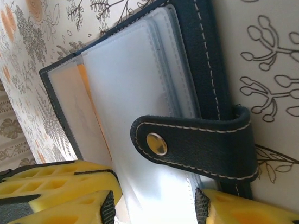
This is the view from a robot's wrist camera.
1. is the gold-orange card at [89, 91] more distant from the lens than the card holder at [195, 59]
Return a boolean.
true
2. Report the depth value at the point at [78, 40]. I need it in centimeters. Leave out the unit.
14.3
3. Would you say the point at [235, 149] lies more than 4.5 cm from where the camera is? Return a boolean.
true
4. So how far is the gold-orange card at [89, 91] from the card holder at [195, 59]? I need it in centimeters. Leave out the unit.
8.9
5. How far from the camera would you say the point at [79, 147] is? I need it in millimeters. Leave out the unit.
192
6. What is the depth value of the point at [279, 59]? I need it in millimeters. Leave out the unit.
56
